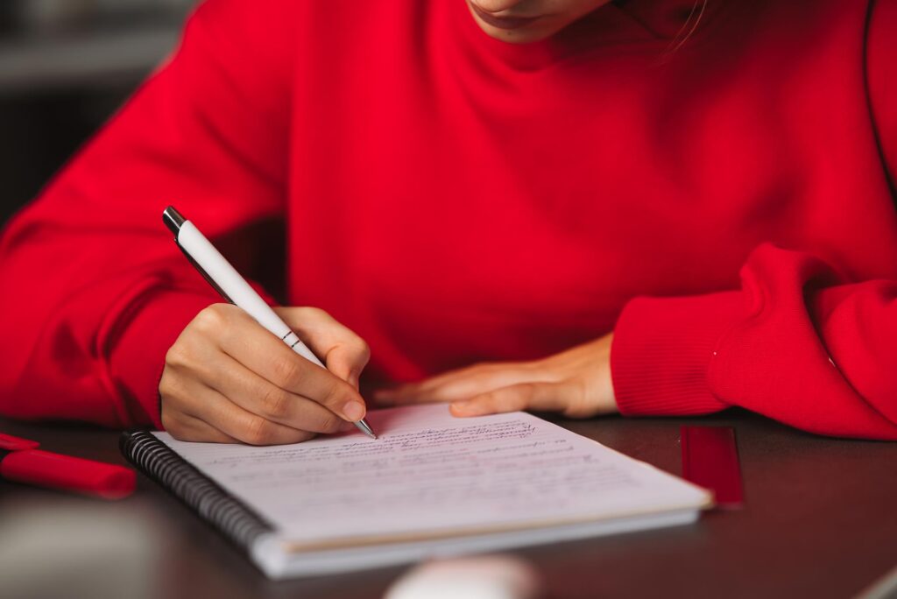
[request] What's farther from the viewpoint: the white pen at (236, 287) or the spiral notebook?
Options: the spiral notebook | the white pen
[reply] the white pen
[request] Tell me how far it is between the pen clip at (204, 273) and the spiral notebook at (413, 489).
Options: 7 in | 4 in
[reply] 7 in
[request] Exceeds 1 in in width: the white pen at (236, 287)?
Options: No | Yes
[reply] No
[request] From end to end, how long is the white pen at (236, 287)?
Options: 5 in | 1 in | 2 in | 3 in
[reply] 5 in
